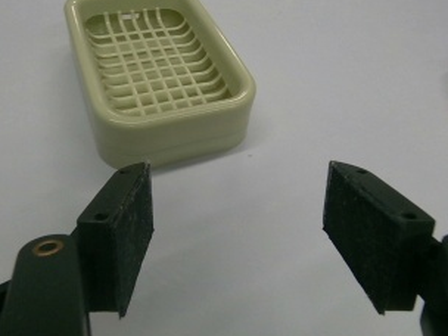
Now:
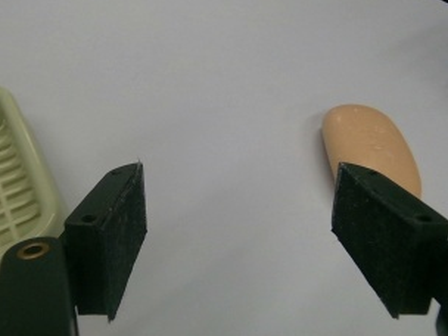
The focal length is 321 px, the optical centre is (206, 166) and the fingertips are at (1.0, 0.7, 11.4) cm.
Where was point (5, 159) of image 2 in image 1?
[188, 50]
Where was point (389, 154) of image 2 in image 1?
out of view
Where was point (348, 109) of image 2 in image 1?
out of view
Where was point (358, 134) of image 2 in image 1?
out of view
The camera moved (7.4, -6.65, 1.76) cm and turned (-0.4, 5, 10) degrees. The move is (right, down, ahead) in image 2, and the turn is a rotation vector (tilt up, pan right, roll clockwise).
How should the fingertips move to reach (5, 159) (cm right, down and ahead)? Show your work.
In image 1: (188, 50)
Lens distortion: small
Corrected for the turn = (188, 50) rotated by (0.4, -5, -10) degrees = (139, 54)
Shift in x = 139 - 5 = 134 px
Pixels from centre = 139 - 206 = -67 px
Depth = (focal length × move right - pixels from centre × move ahead) / shift = (321 × 7.4 - (-67) × 1.76) / 134 = (2375.4 - (-117.92)) / 134 = 2493.32 / 134 = 18.6 cm
Right of the camera = (x - centre x) × depth / focal length = (5 - 206) × 18.6 / 321 = -11.6 cm
Down from the camera = (y - centre y) × depth / focal length = (159 - 166) × 18.6 / 321 = -0.4 cm
Offset = (right, down, depth) - fingertips = (-11.6, -0.4, 18.6) - (1.0, 0.7, 11.4) = (-12.6, -1.1, 7.2) cm
Is that point where the fingertips would close? no
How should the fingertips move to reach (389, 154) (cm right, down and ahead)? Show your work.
In image 1: out of view, so can't triangulate
Estimated depth ≈ 20.2 cm
Right of the camera = (x - centre x) × depth / focal length = (389 - 206) × 20.2 / 321 = 11.5 cm
Down from the camera = (y - centre y) × depth / focal length = (154 - 166) × 20.2 / 321 = -0.8 cm
Offset = (right, down, depth) - fingertips = (11.5, -0.8, 20.2) - (1.0, 0.7, 11.4) = (10.5, -1.5, 8.8) cm
Is that point where the fingertips would close? no
